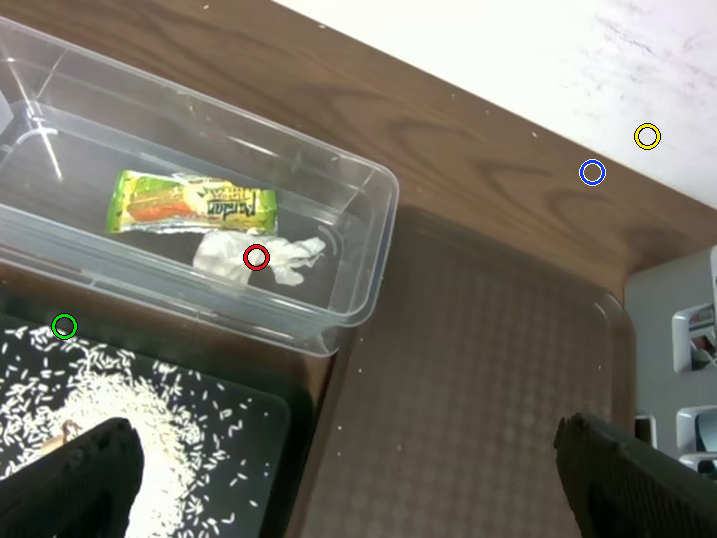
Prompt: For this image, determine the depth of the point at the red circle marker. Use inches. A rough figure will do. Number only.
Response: 16

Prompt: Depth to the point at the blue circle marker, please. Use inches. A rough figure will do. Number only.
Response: 24

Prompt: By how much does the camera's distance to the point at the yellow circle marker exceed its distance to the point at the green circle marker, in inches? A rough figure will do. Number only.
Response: 9

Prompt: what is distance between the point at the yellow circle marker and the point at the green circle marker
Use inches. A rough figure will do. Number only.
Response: 25

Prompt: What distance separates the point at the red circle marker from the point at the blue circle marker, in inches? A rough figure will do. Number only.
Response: 17

